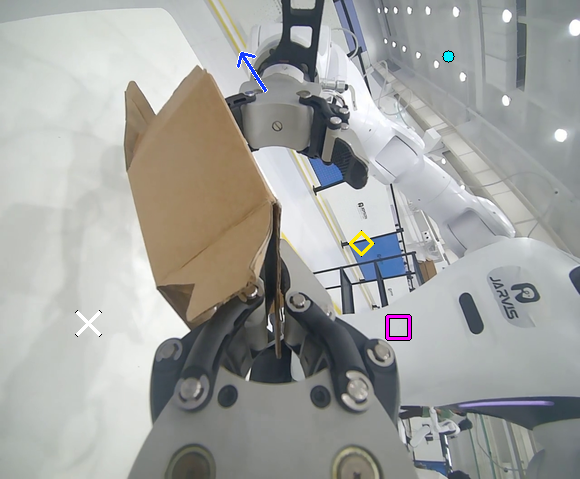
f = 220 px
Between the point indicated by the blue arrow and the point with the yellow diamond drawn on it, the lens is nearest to the point indicated by the blue arrow.
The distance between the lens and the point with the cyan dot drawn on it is 3.91m.
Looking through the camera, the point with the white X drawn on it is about 0.22m away.
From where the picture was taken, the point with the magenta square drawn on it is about 0.44m away.
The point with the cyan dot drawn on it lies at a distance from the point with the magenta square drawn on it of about 6.08m.
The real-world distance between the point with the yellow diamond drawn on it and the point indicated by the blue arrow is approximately 3.29m.
